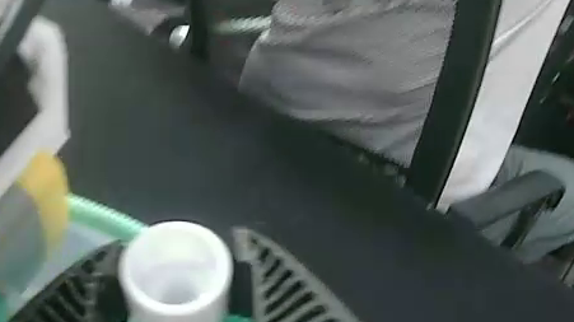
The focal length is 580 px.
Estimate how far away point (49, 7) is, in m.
0.576
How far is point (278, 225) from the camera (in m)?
0.401
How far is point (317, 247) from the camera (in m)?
0.391
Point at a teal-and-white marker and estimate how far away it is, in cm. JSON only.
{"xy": [177, 264], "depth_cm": 12.4}
